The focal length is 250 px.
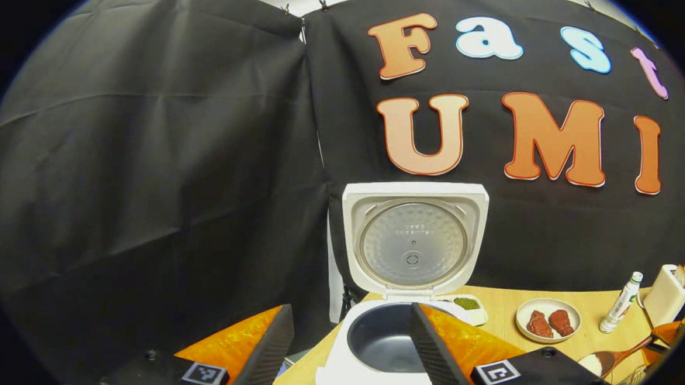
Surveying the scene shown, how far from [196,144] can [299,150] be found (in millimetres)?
425

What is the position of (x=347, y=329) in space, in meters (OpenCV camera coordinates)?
(0.006, 0.251, 0.346)

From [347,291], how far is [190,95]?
1.184 meters

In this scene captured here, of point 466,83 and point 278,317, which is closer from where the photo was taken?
point 278,317

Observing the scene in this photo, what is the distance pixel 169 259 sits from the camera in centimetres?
48.7

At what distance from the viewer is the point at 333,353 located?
0.995 ft

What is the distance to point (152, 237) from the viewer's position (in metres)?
0.450

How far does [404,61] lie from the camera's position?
76.5 centimetres

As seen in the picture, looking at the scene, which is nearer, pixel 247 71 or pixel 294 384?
pixel 294 384

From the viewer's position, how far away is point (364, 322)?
1.204 ft

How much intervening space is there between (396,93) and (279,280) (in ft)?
2.912

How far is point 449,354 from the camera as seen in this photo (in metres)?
0.075

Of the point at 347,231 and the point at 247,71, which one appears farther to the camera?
the point at 247,71

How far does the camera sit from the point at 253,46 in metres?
0.724

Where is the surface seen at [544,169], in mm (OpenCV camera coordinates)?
(609, -96, 570)

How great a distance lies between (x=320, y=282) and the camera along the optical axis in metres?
1.107
